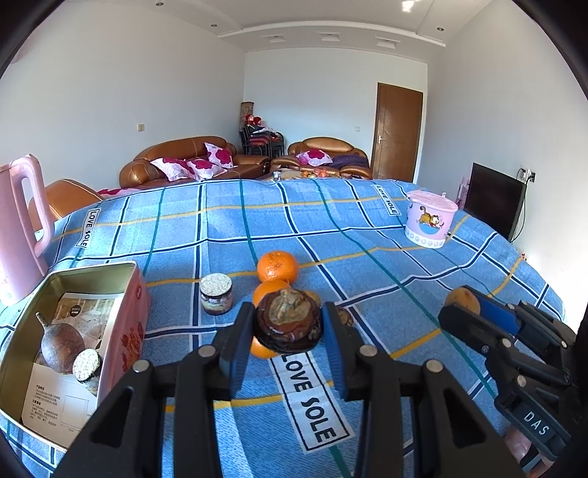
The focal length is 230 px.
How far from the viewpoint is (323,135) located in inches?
146.79

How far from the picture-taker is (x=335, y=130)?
363.2 centimetres

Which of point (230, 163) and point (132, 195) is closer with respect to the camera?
point (132, 195)

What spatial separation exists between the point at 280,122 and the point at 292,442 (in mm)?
4508

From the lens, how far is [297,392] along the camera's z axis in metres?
0.14

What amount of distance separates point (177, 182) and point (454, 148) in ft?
11.77

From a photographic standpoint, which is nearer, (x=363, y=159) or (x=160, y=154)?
(x=160, y=154)

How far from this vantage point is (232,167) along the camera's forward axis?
278.5 centimetres

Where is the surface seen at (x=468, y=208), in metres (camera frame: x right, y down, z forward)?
(1.608, -0.385, 1.491)

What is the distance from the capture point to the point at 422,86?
2732 millimetres

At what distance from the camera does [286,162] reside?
3.22 meters

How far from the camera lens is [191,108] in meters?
2.58

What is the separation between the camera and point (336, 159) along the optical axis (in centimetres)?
327.8

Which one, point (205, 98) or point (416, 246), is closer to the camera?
point (416, 246)

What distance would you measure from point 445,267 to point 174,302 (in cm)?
38.1

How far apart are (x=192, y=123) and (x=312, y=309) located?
3.54 metres

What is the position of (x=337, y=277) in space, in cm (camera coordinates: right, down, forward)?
(6.0, 3.1, 26.6)

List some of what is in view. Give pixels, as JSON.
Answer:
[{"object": "open tin", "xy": [121, 294]}]
